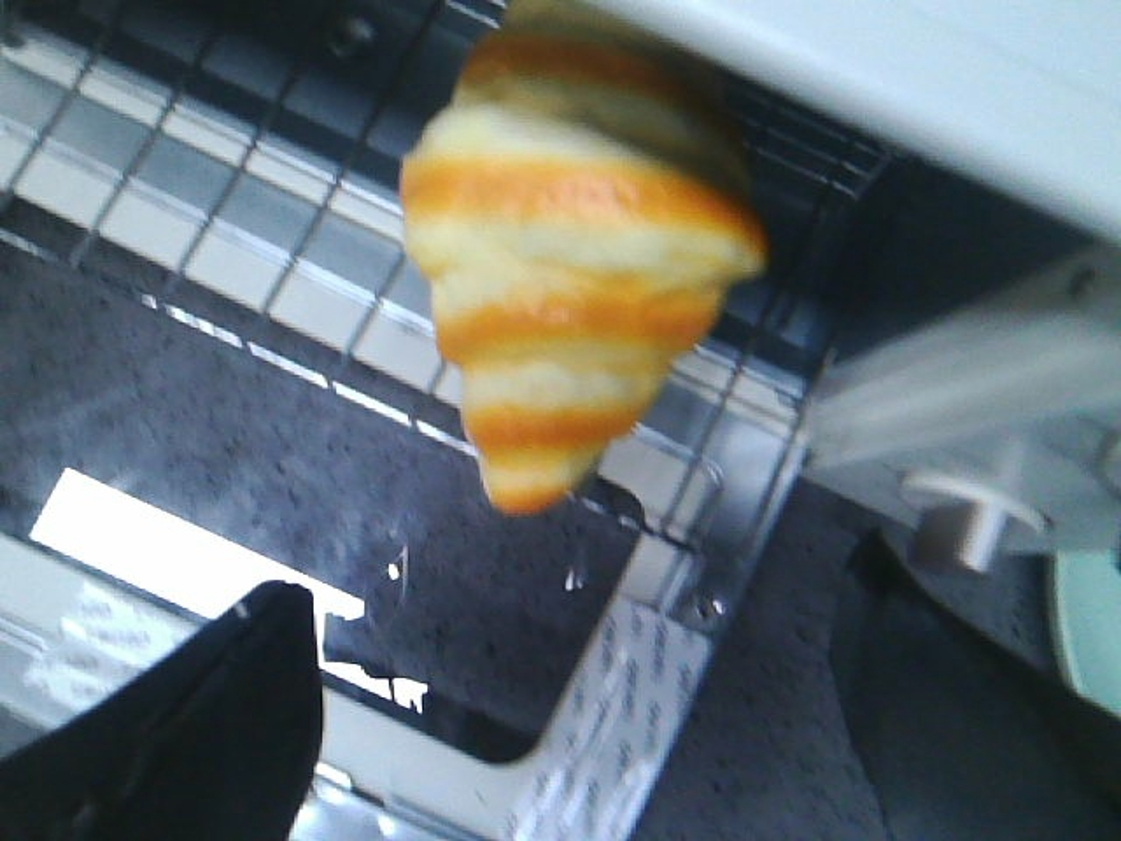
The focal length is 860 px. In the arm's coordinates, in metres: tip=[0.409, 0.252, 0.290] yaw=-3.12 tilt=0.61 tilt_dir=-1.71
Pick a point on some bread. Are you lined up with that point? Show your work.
Bread: at (582, 228)
Going straight down, the gripper lands at: (522, 625)
Offset right in the image ≈ 0.008 m
Offset up in the image ≈ 0.079 m
Image right, in the arm's axes = (cos(yaw), sin(yaw)) = (cos(-3.12), sin(-3.12)) = (-1.000, -0.022)
Image up, in the arm's axes = (-sin(yaw), cos(yaw)) = (0.022, -1.000)
Move = offset right * image right + offset up * image up = 0.008 * (-1.000, -0.022) + 0.079 * (0.022, -1.000) = (-0.006, -0.079) m
Goal = tip + move = (0.409, 0.252) + (-0.006, -0.079) = (0.403, 0.173) m
Length of the move = sqrt((-0.006)^2 + (-0.079)^2) = 0.079 m
Lined up (within 0.02 m)? 0.079 >= 0.02, so no
